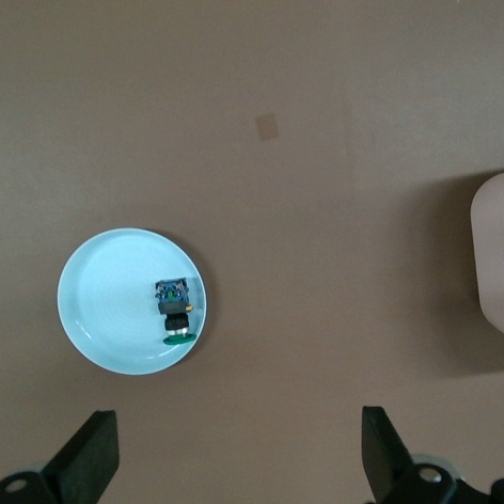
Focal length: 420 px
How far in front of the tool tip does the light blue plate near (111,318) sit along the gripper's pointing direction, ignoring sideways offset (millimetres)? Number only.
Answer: 360
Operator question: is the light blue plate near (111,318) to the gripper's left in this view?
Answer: Yes
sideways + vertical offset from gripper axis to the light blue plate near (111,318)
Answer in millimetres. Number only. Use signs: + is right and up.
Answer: (-190, -46)
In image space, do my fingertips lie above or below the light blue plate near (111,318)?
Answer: Below
